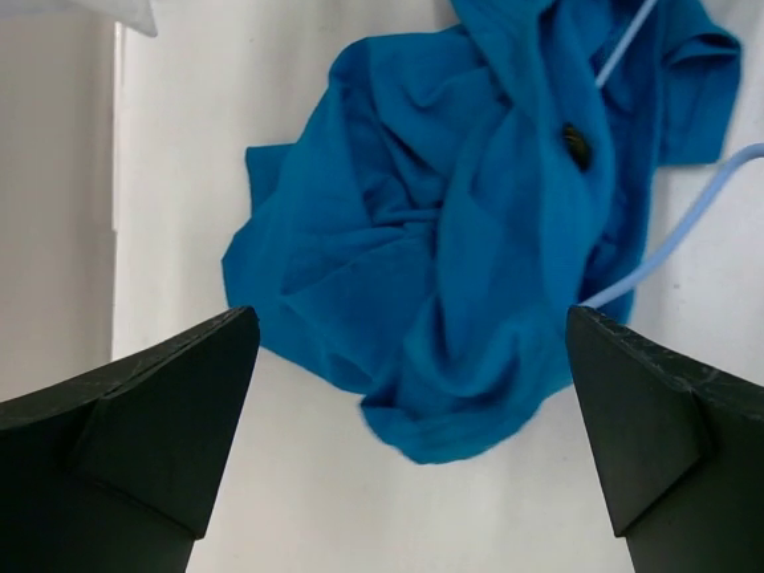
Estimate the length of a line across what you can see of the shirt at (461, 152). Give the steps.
Real span ≈ 22.6 cm
Opposite edges: (338, 55), (621, 278)
Apparent span = √((621 − 338)² + (278 − 55)²) = 360 px
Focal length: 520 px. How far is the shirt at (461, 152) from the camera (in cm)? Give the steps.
Distance from the camera = focal length × real span / apparent span = 520 × 22.6 / 360 = 32.6 cm
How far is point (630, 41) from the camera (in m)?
0.289
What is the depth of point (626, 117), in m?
0.285
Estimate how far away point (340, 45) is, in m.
0.380
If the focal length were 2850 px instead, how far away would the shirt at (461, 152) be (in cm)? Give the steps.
Distance from the camera = focal length × real span / apparent span = 2850 × 22.6 / 360 = 178.9 cm
